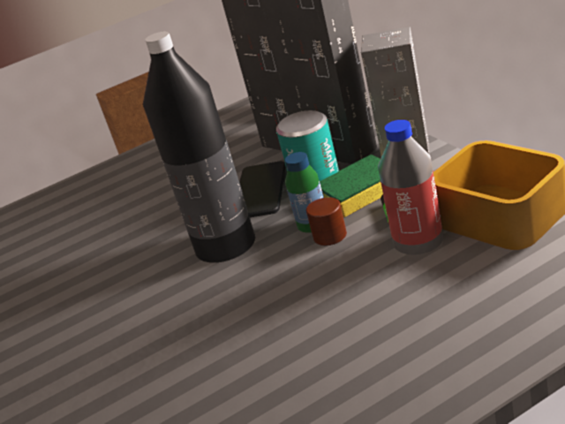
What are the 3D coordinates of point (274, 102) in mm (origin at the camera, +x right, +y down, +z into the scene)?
(-13, -173, 1309)

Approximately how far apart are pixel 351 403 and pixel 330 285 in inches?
8.06

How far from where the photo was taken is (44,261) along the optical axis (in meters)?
1.238

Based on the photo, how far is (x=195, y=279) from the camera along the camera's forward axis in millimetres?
1104

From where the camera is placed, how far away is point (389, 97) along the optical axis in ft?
3.836

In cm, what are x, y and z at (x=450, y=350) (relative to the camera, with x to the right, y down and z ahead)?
(17.9, 14.7, 87.9)

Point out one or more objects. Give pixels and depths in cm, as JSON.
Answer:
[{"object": "box", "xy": [394, 83], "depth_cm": 115.7}, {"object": "bottle", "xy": [301, 187], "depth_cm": 109.7}]

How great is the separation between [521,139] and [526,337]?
2286 mm

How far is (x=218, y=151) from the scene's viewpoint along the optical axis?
1.057 m

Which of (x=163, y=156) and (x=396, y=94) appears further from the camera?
(x=396, y=94)

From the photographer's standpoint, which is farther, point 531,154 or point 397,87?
point 397,87

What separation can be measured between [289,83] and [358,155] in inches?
6.04

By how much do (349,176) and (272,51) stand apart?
0.759ft

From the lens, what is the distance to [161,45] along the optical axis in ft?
3.263

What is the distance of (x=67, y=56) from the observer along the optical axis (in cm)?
519.5

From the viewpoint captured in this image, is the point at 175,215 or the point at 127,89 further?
the point at 127,89

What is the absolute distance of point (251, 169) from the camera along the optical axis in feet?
4.316

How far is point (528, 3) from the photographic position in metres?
4.124
